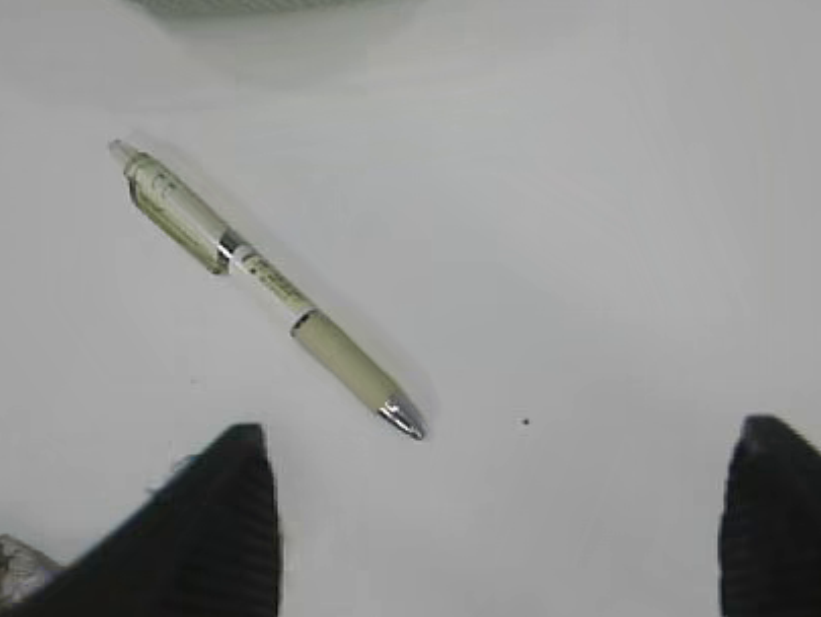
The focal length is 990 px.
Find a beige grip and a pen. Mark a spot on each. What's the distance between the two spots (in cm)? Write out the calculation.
Beige grip: pixel (317, 329), depth ≈ 32.2 cm
Pen: pixel (159, 191), depth ≈ 33.6 cm
Gap across the image ≈ 7.2 cm
Depth gap = 33.6 − 32.2 = 1.4 cm
Total distance = √(gap across the image² + depth gap²) = √(7.2² + 1.4²) = 7.3 cm
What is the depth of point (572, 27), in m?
0.350
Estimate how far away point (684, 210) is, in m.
0.333
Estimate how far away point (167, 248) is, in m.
0.342
